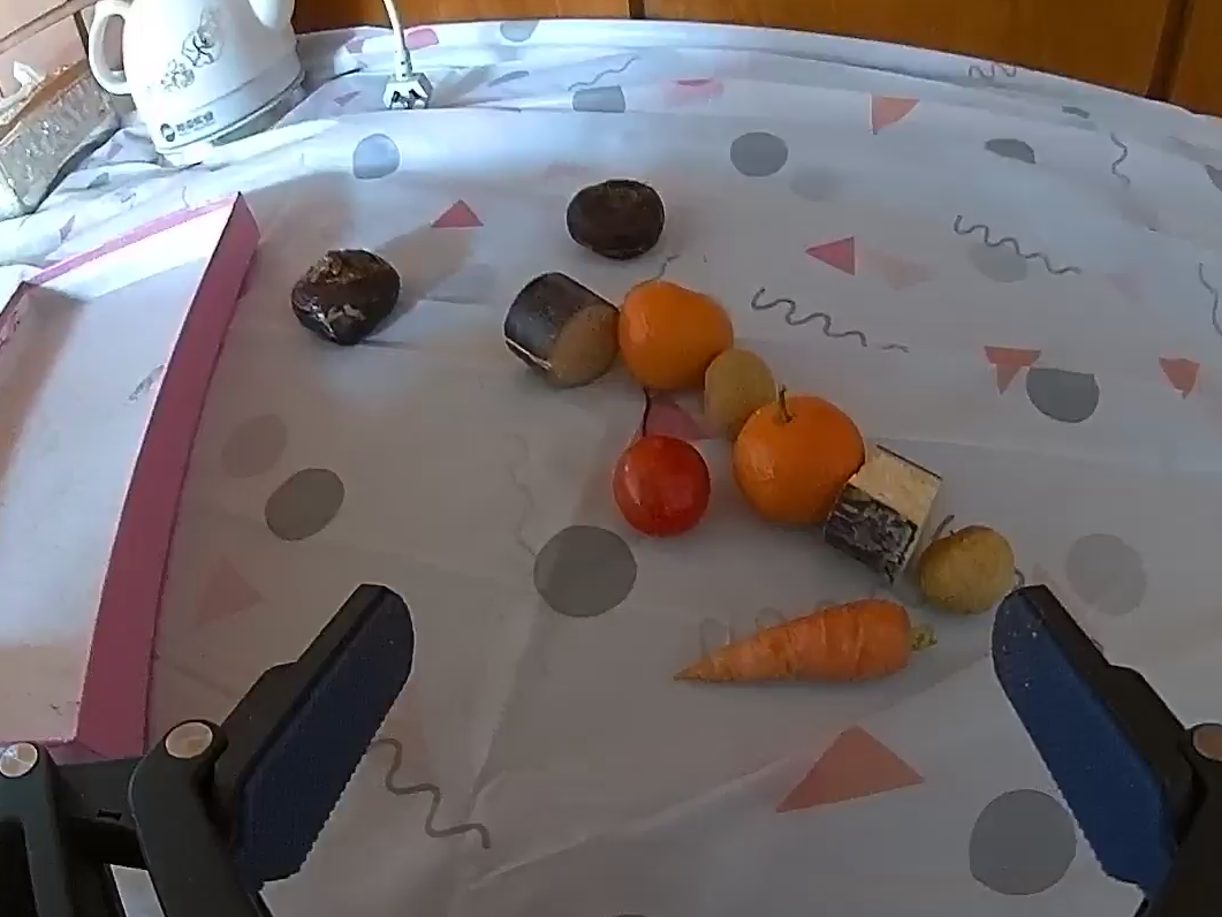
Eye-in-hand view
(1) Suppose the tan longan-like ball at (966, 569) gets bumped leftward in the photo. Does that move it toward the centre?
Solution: Yes
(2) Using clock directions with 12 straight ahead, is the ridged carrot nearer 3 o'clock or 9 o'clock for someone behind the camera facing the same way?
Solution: 3 o'clock
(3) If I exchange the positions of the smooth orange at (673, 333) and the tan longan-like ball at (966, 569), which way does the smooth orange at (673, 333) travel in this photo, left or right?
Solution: Right
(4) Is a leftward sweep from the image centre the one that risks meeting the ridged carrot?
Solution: No
